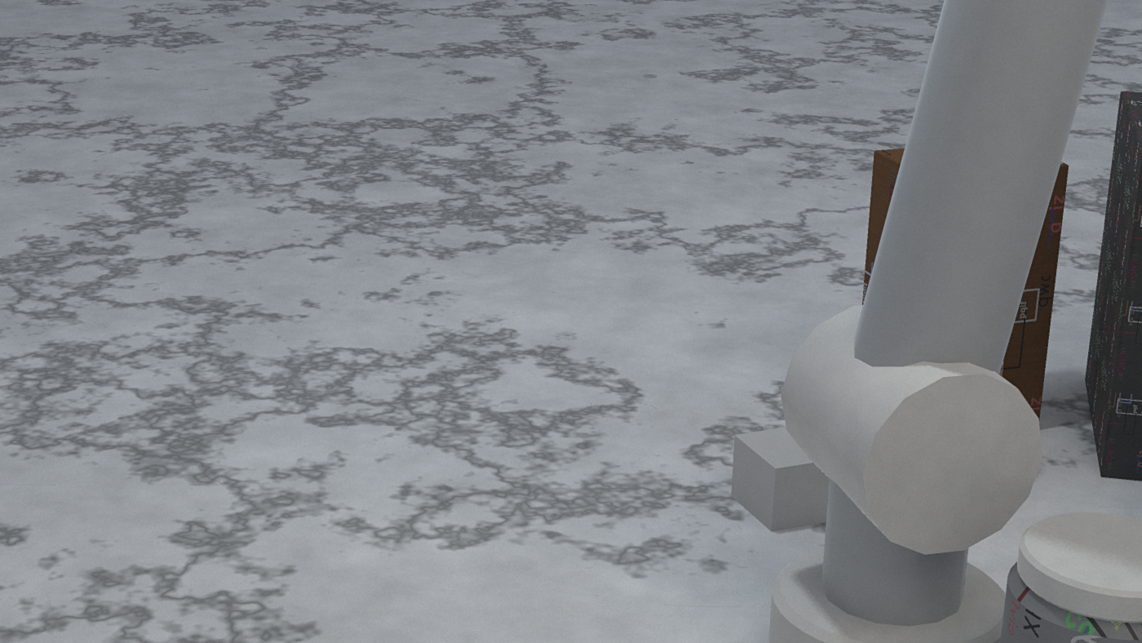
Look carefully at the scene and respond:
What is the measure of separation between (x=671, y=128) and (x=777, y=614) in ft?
3.567

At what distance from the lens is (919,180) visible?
0.842 meters

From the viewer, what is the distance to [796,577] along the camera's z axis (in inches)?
36.93

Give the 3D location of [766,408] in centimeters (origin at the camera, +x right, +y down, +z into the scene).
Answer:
(12.9, 5.8, 123.7)

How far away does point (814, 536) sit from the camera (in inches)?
41.73

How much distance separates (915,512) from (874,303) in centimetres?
9.8

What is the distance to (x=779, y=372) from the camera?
4.260 feet

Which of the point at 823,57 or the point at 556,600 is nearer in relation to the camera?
the point at 556,600

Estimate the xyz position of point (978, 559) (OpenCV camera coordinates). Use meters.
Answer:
(0.226, 0.132, 1.038)

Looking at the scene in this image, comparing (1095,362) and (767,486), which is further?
(1095,362)

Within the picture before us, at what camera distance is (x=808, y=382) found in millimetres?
901

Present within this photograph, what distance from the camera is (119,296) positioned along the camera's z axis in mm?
1418

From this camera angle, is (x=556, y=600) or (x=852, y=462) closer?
(x=852, y=462)

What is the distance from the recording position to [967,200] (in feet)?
2.723

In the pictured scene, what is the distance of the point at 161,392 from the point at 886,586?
0.555m

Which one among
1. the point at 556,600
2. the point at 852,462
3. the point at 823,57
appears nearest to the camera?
the point at 852,462

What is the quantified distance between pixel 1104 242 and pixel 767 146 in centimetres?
67.5

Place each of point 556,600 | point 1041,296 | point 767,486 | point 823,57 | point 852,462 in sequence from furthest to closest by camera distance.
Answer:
point 823,57
point 1041,296
point 767,486
point 556,600
point 852,462

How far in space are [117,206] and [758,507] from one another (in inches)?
31.02

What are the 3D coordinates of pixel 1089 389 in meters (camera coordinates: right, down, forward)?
(0.349, 0.046, 1.258)

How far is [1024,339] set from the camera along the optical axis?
1.184 metres

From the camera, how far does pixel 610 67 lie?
2.222 meters

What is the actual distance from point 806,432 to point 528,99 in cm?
120.0
